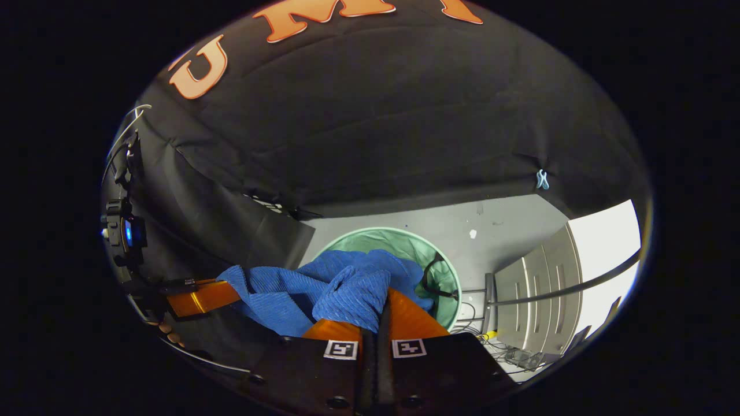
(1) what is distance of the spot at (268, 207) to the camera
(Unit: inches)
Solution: 35.9 inches
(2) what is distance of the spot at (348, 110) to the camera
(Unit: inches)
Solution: 19.6 inches
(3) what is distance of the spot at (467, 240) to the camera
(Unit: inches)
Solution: 33.9 inches
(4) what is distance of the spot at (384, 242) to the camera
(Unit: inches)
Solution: 19.9 inches
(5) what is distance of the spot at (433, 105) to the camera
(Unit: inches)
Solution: 18.7 inches
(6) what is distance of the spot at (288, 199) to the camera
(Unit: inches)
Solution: 37.7 inches
